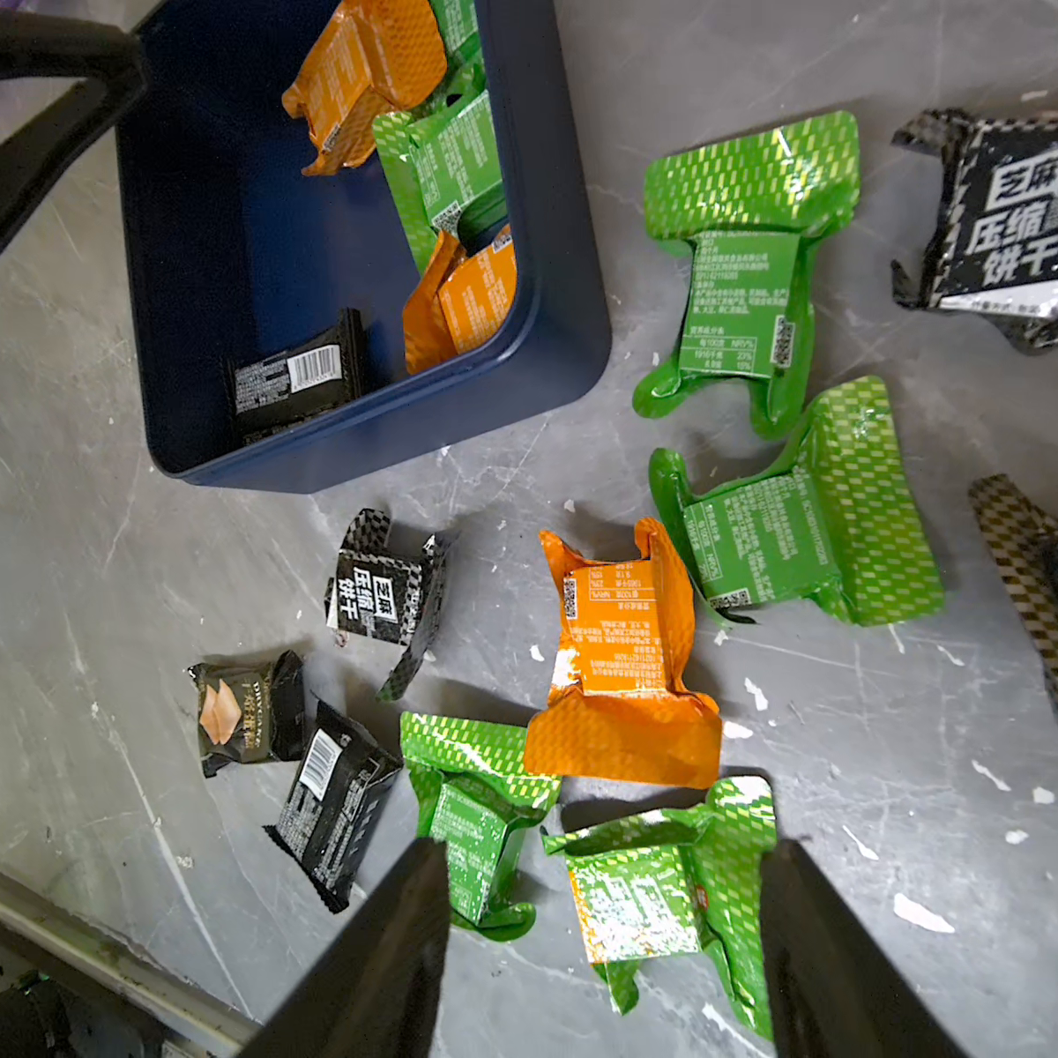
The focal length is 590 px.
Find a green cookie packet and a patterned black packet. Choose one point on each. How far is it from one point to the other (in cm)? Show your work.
Green cookie packet: at (808, 531), depth ≈ 17.9 cm
Patterned black packet: at (1031, 178), depth ≈ 14.6 cm
Gap in the image plane ≈ 9.2 cm
Depth gap = 17.9 - 14.6 = 3.3 cm
Distance = √(gap in the image plane² + depth gap²) = √(9.2² + 3.3²) = 9.8 cm
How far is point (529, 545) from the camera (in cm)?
23.7
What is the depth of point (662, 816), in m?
0.203
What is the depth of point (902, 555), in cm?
17.8
